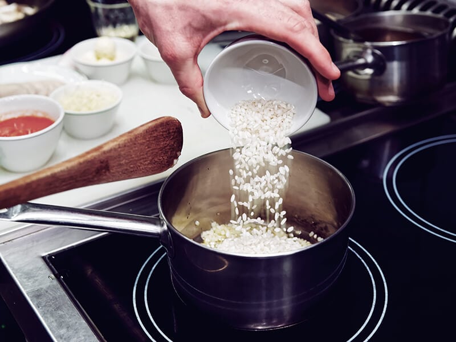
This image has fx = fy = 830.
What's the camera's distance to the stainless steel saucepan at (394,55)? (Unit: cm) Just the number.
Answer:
94.3
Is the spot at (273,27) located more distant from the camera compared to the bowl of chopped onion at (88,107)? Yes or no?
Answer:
no
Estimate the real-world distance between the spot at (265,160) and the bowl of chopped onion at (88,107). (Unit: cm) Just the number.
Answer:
28.3
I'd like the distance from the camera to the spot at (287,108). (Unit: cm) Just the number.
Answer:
81.1
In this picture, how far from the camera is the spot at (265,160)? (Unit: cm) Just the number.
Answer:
80.1
